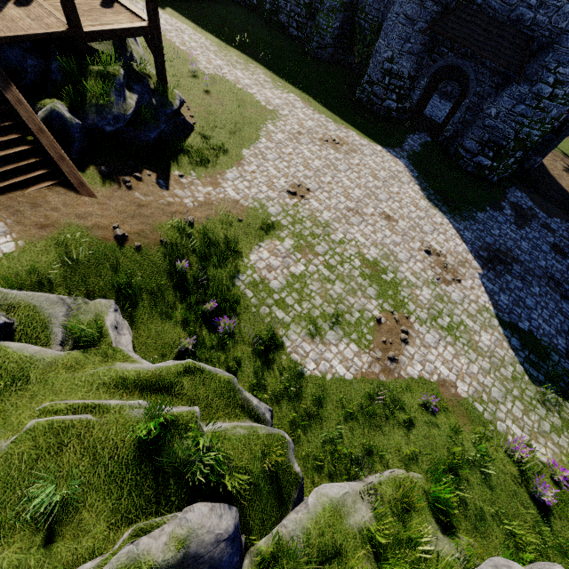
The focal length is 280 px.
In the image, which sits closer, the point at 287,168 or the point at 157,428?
the point at 157,428

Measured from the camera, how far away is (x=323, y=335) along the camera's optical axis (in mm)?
9938

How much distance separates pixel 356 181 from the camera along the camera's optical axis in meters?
15.2

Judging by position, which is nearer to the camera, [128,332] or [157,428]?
[157,428]

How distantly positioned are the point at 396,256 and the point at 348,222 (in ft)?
8.75

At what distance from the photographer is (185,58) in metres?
18.7

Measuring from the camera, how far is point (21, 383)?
5.50 m

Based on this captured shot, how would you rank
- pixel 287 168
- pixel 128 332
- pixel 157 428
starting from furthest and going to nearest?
pixel 287 168 > pixel 128 332 > pixel 157 428

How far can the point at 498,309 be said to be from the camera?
12289mm

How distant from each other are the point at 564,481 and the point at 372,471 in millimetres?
5874

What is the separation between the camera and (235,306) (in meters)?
9.91

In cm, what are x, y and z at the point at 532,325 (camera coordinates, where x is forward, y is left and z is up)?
(1221, -1067, -177)

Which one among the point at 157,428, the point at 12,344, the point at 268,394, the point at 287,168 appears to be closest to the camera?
the point at 157,428

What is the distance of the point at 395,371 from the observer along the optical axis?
9.76 m

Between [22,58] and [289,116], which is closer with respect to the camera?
[22,58]

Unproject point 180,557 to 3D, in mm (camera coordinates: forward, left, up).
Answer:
(4172, 1532, -4009)

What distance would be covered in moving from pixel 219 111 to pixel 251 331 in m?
13.4

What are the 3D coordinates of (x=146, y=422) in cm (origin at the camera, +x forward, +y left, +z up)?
(539, 262, -262)

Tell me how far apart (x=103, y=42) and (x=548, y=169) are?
30611mm

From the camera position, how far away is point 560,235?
17.2 meters

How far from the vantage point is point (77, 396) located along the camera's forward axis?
5684 millimetres

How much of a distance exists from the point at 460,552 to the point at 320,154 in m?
16.5

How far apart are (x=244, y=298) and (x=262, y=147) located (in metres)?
9.28
